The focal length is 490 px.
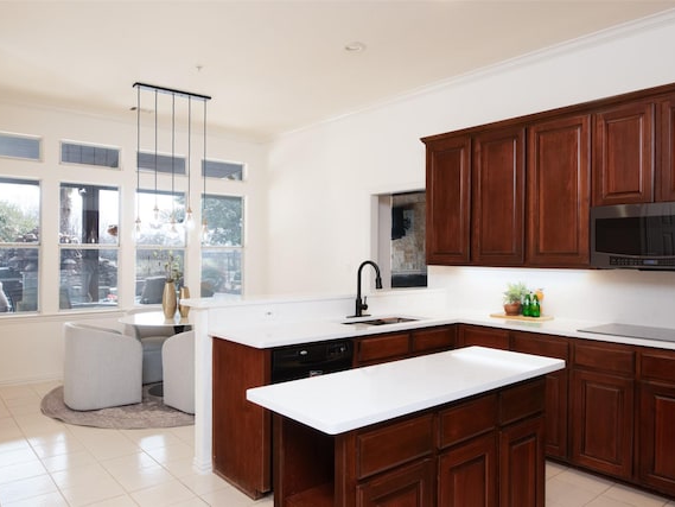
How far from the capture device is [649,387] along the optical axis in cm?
289

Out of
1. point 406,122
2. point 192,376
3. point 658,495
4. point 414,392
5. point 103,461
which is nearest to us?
point 414,392

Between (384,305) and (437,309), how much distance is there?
0.71 metres

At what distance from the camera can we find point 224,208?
719cm

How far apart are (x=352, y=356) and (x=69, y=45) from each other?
11.3 ft

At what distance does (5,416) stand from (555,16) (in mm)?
5584

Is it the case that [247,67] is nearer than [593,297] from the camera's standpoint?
No

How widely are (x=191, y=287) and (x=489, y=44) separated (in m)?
4.80

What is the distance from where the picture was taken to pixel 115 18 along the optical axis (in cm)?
364

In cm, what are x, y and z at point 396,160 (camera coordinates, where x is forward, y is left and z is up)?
(537, -65, 101)

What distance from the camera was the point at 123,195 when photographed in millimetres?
6259

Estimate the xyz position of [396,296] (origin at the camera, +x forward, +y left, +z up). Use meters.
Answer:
(4.35, -0.53, -0.38)

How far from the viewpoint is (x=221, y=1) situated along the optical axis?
3.38 metres

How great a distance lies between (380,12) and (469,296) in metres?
2.59

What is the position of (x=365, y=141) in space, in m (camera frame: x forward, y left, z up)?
(5.76, -0.34, 1.31)

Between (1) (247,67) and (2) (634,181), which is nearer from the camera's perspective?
(2) (634,181)

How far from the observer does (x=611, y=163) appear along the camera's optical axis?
332cm

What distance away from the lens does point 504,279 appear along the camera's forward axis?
14.3 ft

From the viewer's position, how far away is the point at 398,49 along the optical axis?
411 centimetres

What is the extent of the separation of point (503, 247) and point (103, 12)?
3467 millimetres

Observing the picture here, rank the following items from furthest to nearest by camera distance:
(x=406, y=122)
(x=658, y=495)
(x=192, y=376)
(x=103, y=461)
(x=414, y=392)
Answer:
1. (x=406, y=122)
2. (x=192, y=376)
3. (x=103, y=461)
4. (x=658, y=495)
5. (x=414, y=392)

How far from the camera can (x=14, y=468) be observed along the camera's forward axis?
11.0 feet
